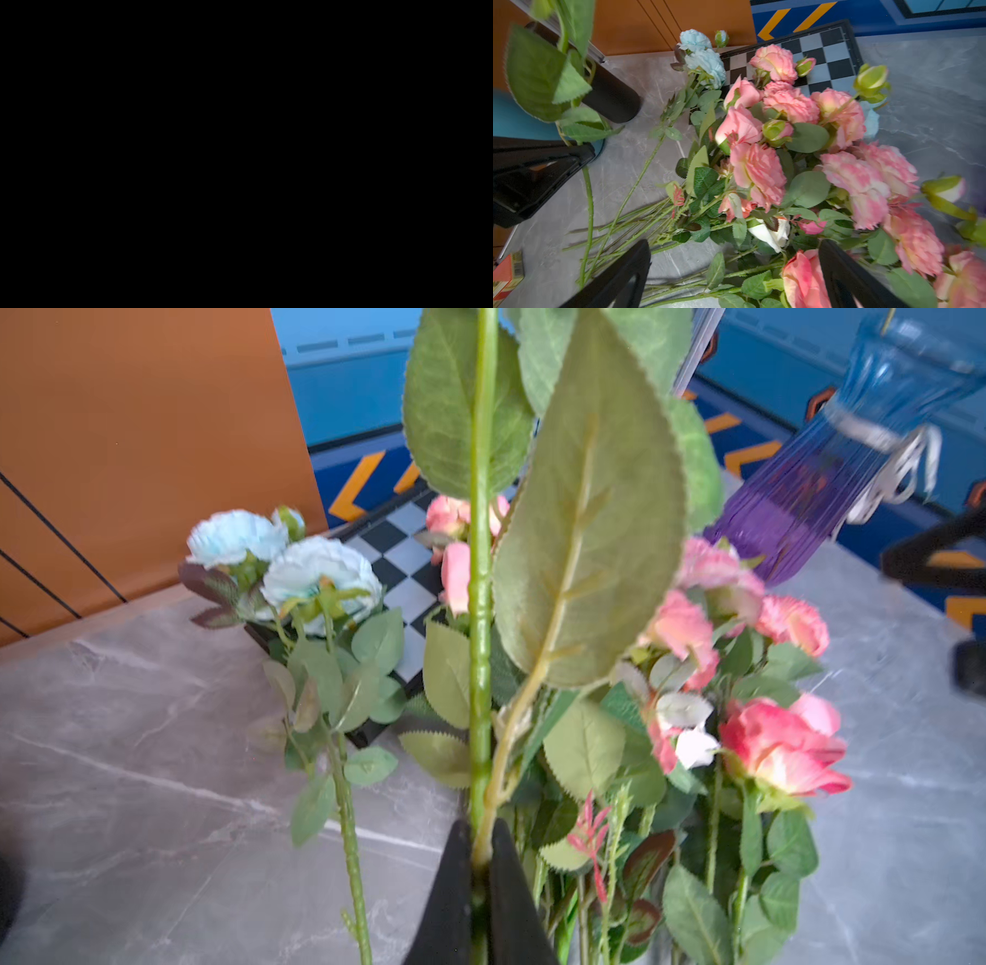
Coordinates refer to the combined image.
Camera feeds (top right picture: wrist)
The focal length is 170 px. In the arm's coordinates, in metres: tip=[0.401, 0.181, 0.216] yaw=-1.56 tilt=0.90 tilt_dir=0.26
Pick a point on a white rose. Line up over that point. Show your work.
White rose: pixel (773, 233)
Going straight down, the gripper lands at: (768, 237)
Offset right in the picture: about 0.007 m
Offset up in the picture: about 0.003 m
Picture right, in the arm's axes = (cos(yaw), sin(yaw)) = (cos(-1.56), sin(-1.56)) = (0.011, -1.000)
Picture up, in the arm's axes = (-sin(yaw), cos(yaw)) = (1.000, 0.011)
Move = offset right * picture right + offset up * picture up = 0.007 * (0.011, -1.000) + 0.003 * (1.000, 0.011) = (0.003, -0.007) m
Goal = tip + move = (0.401, 0.181) + (0.003, -0.007) = (0.404, 0.174) m
Length of the move = sqrt(0.003^2 + (-0.007)^2) = 0.008 m
Already lined up (within 0.02 m)? 0.008 < 0.02, so yes
